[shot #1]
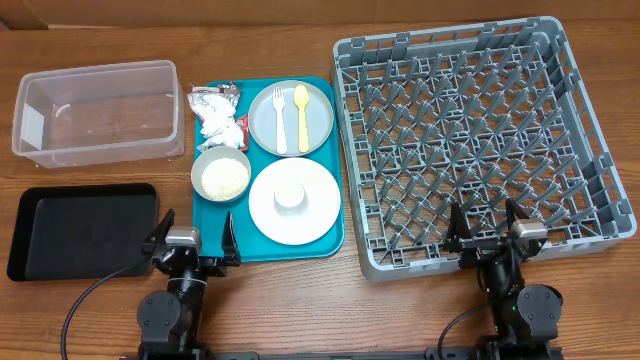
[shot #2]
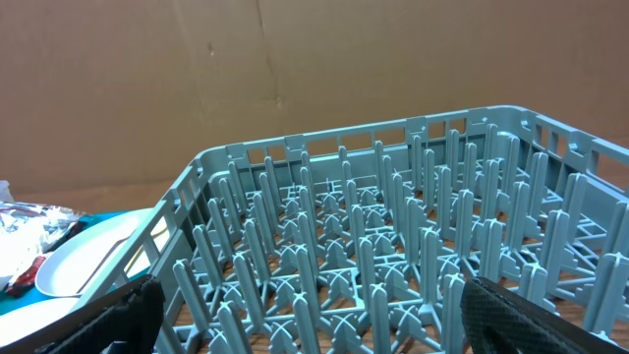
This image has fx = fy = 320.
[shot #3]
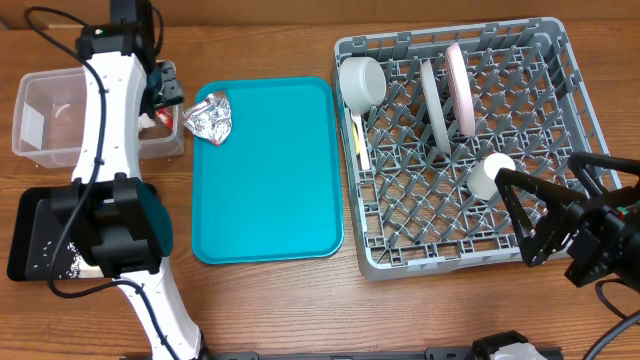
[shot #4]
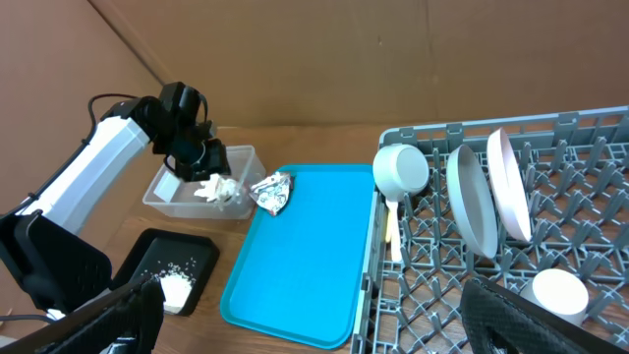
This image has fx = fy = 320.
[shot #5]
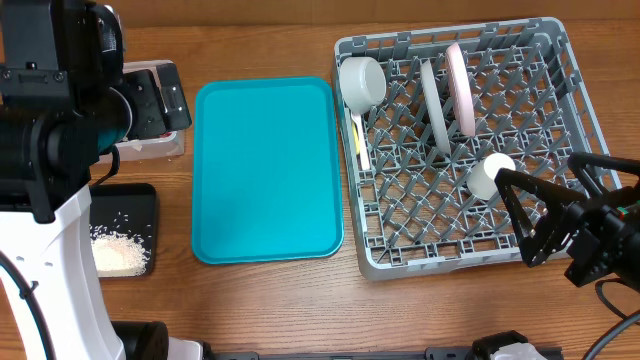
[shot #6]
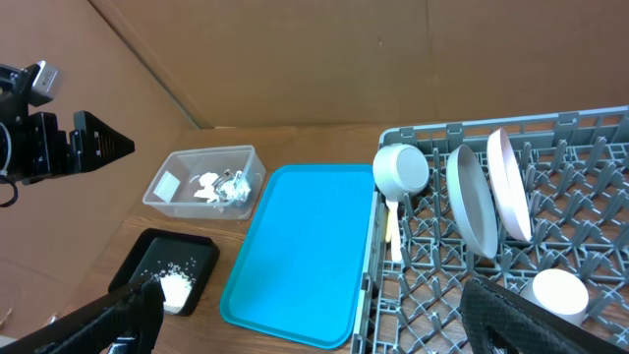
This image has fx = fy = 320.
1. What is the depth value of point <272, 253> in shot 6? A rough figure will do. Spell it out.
seventy-four centimetres
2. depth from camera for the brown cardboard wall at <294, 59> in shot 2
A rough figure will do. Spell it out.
fifty-six centimetres
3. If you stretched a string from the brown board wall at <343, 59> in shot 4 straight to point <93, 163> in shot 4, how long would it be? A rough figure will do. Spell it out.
fifty-five centimetres
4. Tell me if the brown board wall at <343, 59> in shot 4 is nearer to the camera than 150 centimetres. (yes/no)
yes
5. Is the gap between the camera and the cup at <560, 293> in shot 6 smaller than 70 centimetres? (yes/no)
yes
